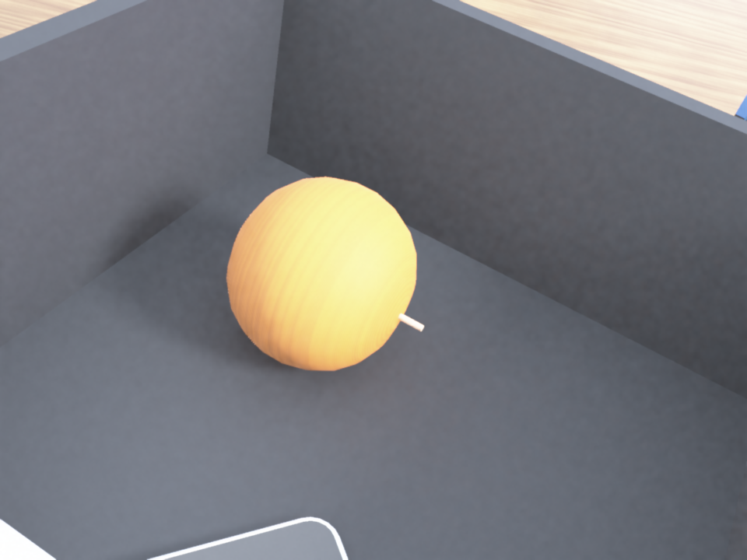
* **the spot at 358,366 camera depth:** 33.2 cm
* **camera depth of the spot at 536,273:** 38.2 cm
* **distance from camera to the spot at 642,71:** 60.0 cm
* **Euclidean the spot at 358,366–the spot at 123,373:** 9.6 cm
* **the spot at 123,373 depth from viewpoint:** 30.7 cm
